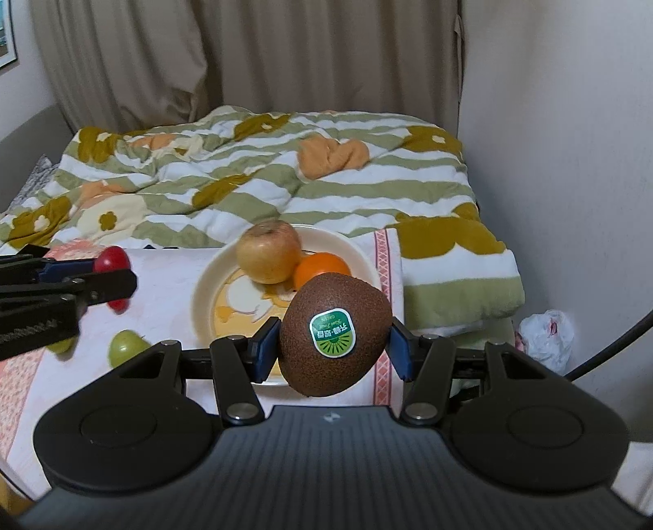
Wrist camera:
If you traced a finger across the picture starting from its left side, would it hit the brown kiwi near <335, 334> after the green fruit near <126, 346>? yes
In the camera image, which one lacks the other on its left side: the brown kiwi near <335, 334> or the green fruit near <126, 346>? the green fruit
